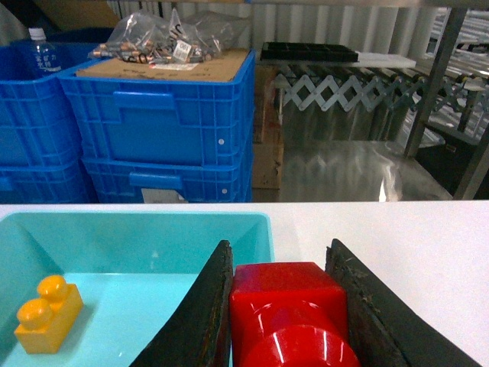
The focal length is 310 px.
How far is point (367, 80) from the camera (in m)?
1.406
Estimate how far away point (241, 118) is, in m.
0.612
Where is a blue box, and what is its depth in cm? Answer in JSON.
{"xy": [133, 120], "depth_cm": 55.8}
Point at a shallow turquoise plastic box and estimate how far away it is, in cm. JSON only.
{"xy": [133, 264], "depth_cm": 41.0}
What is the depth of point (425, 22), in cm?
181.2
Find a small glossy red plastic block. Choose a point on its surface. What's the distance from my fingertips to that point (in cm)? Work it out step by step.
Where the fingertips would meet: at (275, 261), depth: about 10.1 cm
Small glossy red plastic block: at (289, 317), depth: about 7.1 cm
Forward = object depth - fingertip depth = 7.1 - 10.1 = -3.0 cm
Right of the fingertips: about 0.0 cm
Down from the fingertips: about 0.6 cm
Straight-line distance = sqrt(forward^2 + right^2 + down^2) = sqrt((-3.0)^2 + 0.0^2 + 0.6^2) = 3.1 cm
